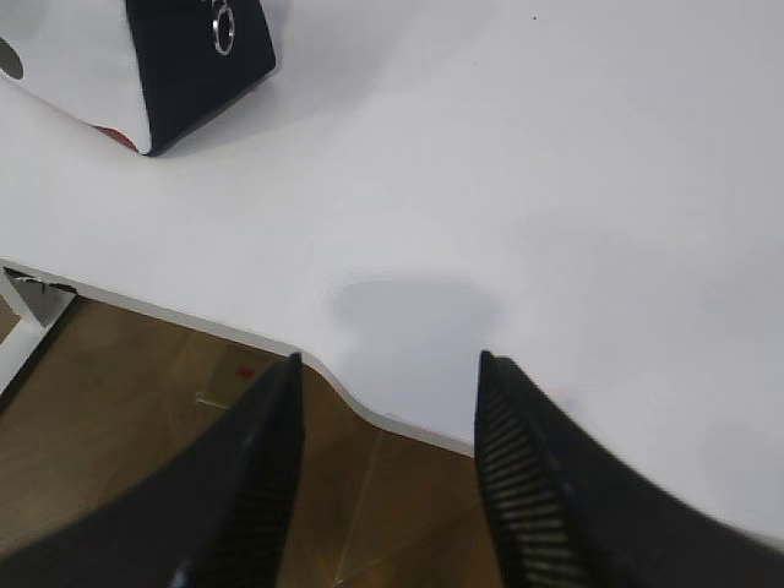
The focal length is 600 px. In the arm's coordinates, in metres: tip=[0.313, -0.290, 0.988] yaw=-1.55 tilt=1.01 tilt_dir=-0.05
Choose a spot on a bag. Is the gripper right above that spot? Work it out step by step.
Bag: pixel (142, 70)
Spot straight below the gripper: (336, 551)
Offset right in the image ≈ -0.129 m
Offset up in the image ≈ 0.258 m
Image right, in the arm's axes = (cos(yaw), sin(yaw)) = (cos(-1.55), sin(-1.55)) = (0.021, -1.000)
Image up, in the arm's axes = (-sin(yaw), cos(yaw)) = (1.000, 0.021)
Move = offset right × image right + offset up × image up = -0.129 × (0.021, -1.000) + 0.258 × (1.000, 0.021) = (0.255, 0.134) m
Goal = tip + move = (0.313, -0.290) + (0.255, 0.134) = (0.568, -0.156) m
Length of the move = √(0.255² + 0.134²) = 0.288 m
Lined up (within 0.02 m)? 0.288 ≥ 0.02, so no
